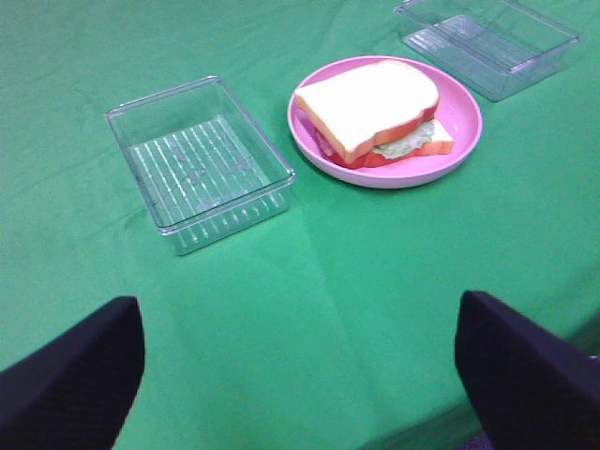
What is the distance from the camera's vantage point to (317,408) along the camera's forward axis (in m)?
0.340

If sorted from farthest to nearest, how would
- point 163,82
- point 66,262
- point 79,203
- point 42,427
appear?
point 163,82, point 79,203, point 66,262, point 42,427

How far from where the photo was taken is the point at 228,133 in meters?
0.540

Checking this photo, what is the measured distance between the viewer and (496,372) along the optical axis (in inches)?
3.96

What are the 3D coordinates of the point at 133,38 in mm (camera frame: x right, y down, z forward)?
(-242, -244, 685)

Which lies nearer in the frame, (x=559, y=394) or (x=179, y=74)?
(x=559, y=394)

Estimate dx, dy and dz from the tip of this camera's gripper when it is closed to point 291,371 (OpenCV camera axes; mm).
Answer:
(-5, 97, 237)

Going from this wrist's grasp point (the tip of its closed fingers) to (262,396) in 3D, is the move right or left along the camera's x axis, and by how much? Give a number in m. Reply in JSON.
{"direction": "left", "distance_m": 0.027}

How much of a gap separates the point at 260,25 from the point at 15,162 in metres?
0.385

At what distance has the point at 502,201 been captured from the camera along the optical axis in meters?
0.463

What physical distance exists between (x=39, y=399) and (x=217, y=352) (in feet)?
1.012

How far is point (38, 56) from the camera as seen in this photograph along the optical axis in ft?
2.168

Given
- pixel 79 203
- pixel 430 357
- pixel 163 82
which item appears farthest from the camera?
pixel 163 82

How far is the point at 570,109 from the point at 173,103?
0.463m

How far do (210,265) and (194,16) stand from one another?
0.468 metres

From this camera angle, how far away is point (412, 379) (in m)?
0.352

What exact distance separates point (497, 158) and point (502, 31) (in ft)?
0.866

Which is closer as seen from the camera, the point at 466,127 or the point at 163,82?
the point at 466,127

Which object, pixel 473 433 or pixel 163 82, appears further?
pixel 163 82

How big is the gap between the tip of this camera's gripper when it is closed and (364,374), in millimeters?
259

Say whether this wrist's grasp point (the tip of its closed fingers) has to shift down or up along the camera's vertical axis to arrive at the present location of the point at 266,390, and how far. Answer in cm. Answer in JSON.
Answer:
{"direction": "down", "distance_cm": 10.8}

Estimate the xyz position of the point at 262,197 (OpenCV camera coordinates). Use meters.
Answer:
(-0.034, -0.007, 0.428)

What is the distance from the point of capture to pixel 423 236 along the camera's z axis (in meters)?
0.437

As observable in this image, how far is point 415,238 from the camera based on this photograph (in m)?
0.436

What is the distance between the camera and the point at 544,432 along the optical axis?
84mm

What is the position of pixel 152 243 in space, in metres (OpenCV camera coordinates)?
(-0.139, 0.037, 0.441)

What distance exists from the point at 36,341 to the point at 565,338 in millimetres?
429
